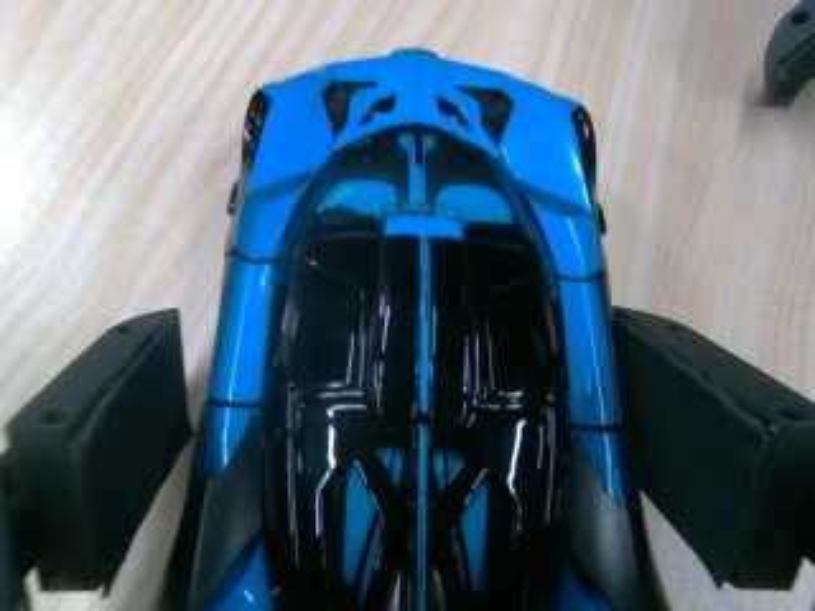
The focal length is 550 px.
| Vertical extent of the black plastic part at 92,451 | 4 centimeters |
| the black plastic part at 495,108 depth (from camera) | 11 centimeters |
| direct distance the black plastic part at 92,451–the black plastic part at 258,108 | 7 centimeters |
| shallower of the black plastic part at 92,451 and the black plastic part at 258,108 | The black plastic part at 92,451 |
